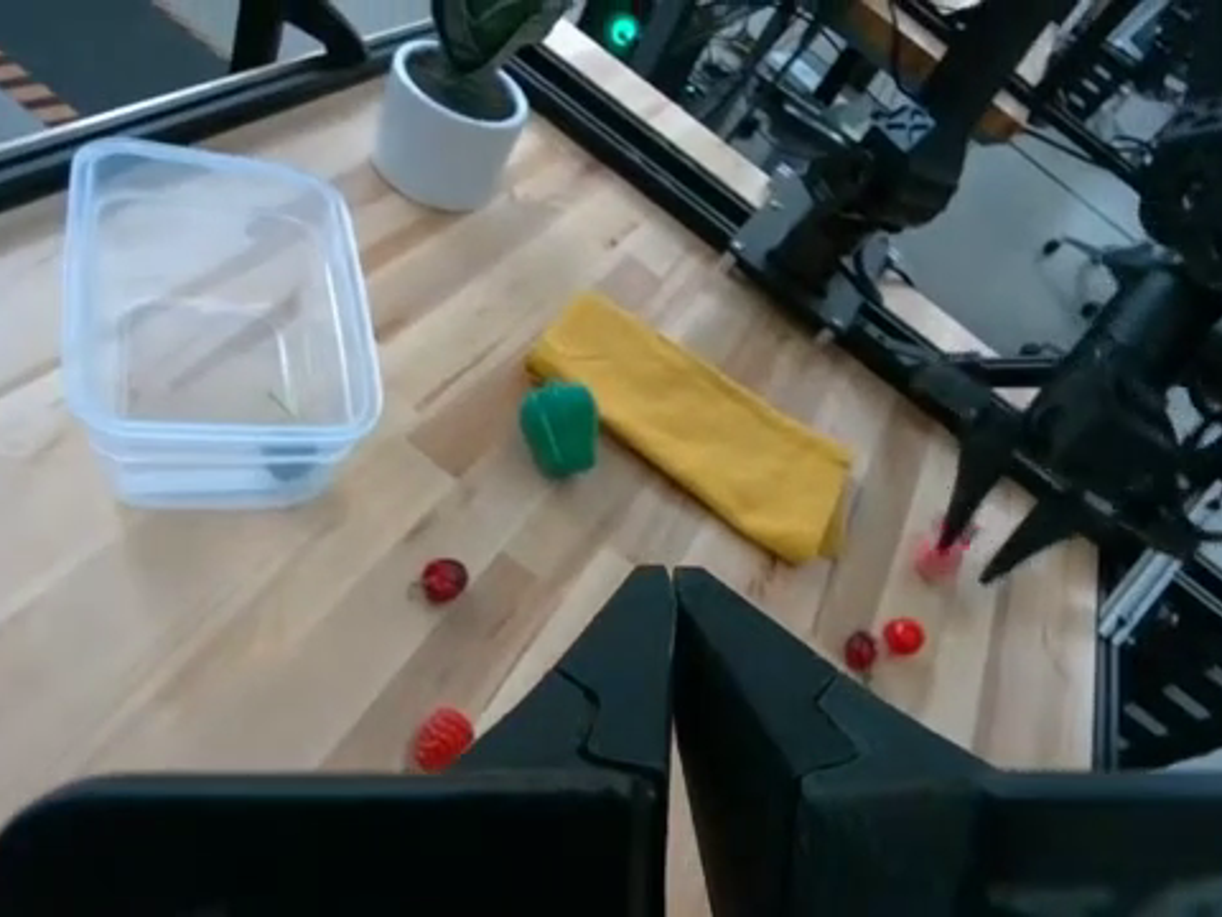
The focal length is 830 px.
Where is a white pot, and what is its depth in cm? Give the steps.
Location: (441, 156)
Edges: (382, 103), (506, 156)
Apparent size = sqrt((506 - 382)^2 + (156 - 103)^2) = 135 px
Real size ≈ 8.9 cm
Depth = focal length * real size / apparent size = 830 * 8.9 / 135 = 54.7 cm
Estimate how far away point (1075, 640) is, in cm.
63.3
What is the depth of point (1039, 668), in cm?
59.6
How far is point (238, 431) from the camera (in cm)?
33.2
